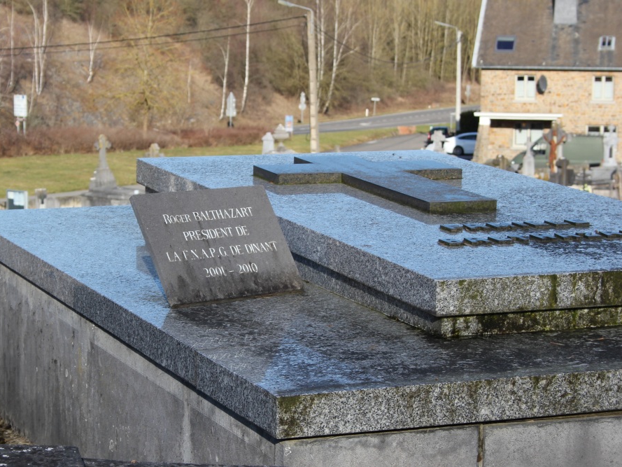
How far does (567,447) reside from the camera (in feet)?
12.7

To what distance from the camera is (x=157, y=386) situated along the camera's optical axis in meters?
4.46

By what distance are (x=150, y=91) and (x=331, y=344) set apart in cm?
4443

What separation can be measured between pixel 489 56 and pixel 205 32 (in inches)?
1072

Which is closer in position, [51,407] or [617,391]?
[617,391]

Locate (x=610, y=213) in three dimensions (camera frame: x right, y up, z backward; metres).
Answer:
(1.97, 0.13, -6.11)

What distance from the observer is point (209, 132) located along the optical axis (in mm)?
45247

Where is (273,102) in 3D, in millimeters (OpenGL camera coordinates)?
(-2515, 8707, -61565)

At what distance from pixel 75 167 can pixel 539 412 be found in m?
33.3

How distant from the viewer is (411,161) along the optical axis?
7966 mm

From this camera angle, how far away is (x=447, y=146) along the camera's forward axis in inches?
1589

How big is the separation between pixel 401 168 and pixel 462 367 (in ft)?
12.4

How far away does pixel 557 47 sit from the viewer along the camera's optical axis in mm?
38648

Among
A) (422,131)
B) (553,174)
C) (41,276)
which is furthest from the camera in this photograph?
(422,131)

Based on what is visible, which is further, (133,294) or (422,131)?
(422,131)

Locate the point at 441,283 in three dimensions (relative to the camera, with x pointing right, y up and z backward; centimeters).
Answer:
(58, -22, -411)

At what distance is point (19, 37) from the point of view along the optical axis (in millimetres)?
50034

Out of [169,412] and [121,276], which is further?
[121,276]

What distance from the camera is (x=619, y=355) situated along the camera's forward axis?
402cm

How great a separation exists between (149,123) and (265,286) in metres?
47.2

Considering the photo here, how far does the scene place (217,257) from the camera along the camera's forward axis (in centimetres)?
482

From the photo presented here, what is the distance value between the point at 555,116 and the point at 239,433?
36181mm

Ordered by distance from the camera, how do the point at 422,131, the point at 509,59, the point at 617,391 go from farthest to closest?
1. the point at 422,131
2. the point at 509,59
3. the point at 617,391
